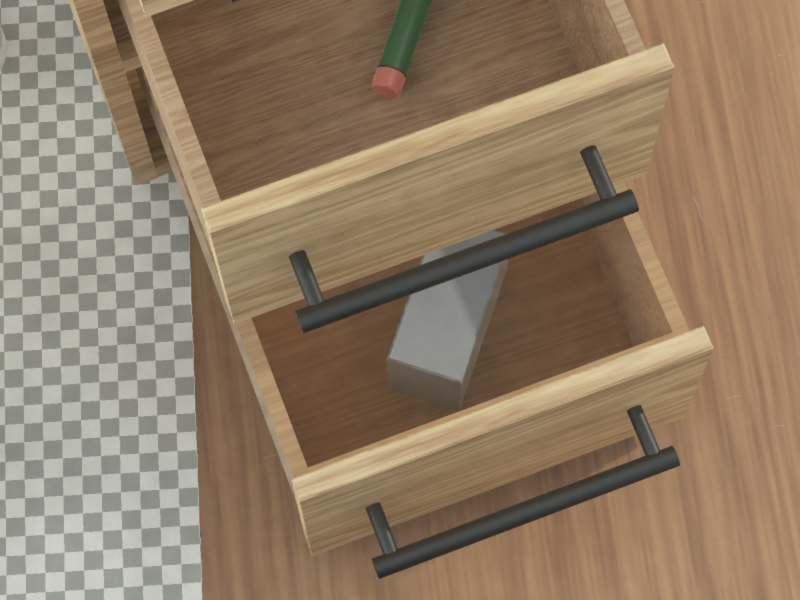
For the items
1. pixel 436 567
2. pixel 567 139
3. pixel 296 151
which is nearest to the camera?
pixel 567 139

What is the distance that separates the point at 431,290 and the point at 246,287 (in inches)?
6.36

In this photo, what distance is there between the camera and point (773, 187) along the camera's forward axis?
4.149 feet

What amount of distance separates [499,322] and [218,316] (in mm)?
154

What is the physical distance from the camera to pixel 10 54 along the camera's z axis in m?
1.29

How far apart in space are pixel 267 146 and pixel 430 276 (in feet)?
0.45

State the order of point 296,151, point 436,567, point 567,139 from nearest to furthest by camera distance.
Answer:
1. point 567,139
2. point 296,151
3. point 436,567

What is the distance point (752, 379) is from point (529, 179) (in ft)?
0.83

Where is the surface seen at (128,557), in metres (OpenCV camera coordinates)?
(-0.143, 0.136, 1.203)

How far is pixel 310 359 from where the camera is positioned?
1.22 metres

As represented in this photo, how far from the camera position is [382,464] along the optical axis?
3.509 ft

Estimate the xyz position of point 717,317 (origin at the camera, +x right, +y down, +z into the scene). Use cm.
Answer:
(17.3, 1.0, 124.2)

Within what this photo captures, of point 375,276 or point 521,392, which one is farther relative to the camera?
point 375,276

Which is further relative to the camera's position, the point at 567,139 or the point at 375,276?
the point at 375,276

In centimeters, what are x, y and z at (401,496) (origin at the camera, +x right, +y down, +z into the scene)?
(0.1, 9.8, 113.4)

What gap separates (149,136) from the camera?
4.139 feet

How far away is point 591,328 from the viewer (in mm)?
1222

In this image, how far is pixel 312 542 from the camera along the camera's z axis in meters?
1.16

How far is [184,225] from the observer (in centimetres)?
125.9

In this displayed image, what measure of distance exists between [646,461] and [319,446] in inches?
7.11

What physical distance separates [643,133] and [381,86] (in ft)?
0.44

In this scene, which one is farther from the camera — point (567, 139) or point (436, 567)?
point (436, 567)

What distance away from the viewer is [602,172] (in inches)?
40.23
